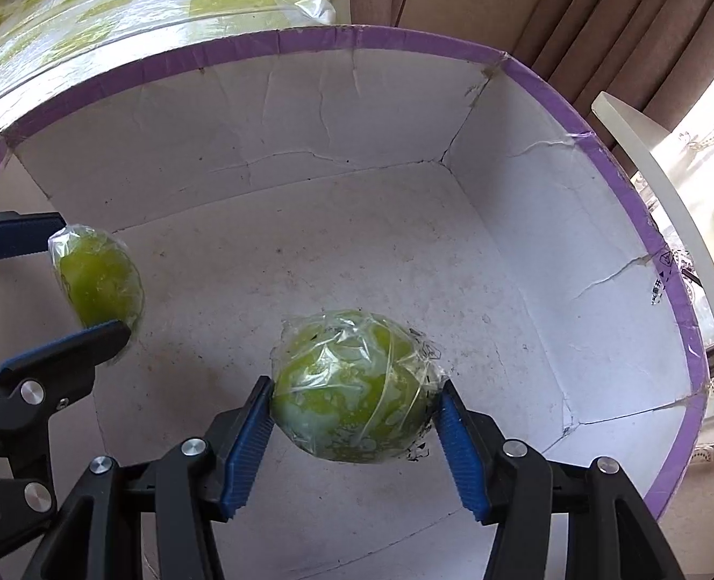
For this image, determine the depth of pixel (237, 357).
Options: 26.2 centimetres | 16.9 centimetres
16.9 centimetres
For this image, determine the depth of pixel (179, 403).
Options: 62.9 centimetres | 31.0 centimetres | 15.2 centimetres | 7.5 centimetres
15.2 centimetres
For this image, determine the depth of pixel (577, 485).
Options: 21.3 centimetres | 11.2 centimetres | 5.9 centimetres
5.9 centimetres
